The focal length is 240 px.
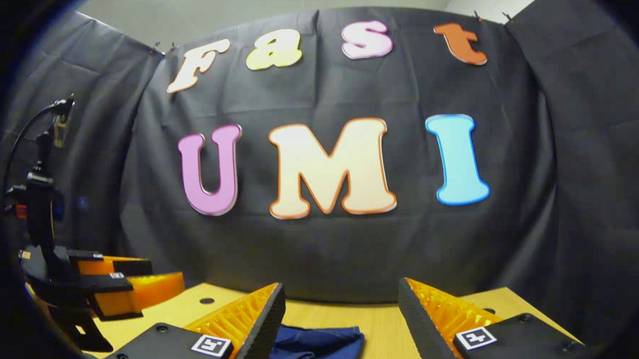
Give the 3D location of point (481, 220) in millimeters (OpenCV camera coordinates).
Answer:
(449, 129, 513)

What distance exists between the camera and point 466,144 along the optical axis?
1.802ft

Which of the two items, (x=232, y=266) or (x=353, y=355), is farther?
(x=232, y=266)

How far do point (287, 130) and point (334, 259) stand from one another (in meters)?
0.45

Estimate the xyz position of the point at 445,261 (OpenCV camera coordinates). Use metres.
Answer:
(0.346, 0.261, 0.533)

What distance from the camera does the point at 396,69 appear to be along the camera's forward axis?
0.62 m

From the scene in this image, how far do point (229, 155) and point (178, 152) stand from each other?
0.27 m

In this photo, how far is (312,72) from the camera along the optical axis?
0.66 meters

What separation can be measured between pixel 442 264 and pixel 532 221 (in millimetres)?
345

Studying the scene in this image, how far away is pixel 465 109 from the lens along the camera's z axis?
0.56 meters

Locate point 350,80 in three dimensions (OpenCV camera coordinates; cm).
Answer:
(8.7, -34.3, 63.6)

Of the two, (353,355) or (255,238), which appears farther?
(255,238)

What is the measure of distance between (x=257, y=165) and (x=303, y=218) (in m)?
0.22

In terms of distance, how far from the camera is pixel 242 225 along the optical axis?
672mm

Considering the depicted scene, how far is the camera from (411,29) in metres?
0.61

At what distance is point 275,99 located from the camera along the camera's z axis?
2.207ft

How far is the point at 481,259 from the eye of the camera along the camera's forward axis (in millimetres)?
505

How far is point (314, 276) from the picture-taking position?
24.89 inches

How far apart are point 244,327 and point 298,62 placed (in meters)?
0.79

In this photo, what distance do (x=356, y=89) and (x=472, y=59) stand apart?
1.502 feet

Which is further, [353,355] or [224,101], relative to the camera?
[224,101]
